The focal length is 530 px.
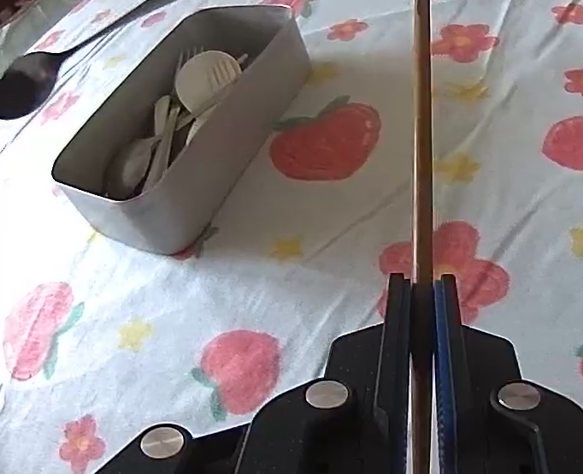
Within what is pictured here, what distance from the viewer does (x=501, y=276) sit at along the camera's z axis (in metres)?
0.252

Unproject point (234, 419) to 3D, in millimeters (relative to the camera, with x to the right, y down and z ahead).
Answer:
(-32, 93, 259)

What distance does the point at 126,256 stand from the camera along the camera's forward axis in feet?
1.174

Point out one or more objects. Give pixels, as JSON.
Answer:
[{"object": "long brown chopstick", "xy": [422, 98]}]

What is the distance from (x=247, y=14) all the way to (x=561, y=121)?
0.888 feet

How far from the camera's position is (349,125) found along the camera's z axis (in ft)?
1.182

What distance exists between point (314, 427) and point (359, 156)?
275mm

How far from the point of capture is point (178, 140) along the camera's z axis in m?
0.392

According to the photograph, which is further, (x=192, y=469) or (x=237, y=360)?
(x=237, y=360)

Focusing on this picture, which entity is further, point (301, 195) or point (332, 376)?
point (301, 195)

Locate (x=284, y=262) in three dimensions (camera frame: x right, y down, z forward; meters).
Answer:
(-0.004, 0.015, 0.309)

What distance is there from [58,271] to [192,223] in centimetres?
12.9

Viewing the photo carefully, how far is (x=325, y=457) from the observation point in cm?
7.8

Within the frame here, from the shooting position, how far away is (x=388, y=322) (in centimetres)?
10.6

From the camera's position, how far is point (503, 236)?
0.871ft

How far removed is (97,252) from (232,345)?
146 millimetres

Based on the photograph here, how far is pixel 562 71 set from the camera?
32.3 cm

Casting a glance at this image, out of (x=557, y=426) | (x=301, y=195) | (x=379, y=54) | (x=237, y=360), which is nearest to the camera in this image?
(x=557, y=426)
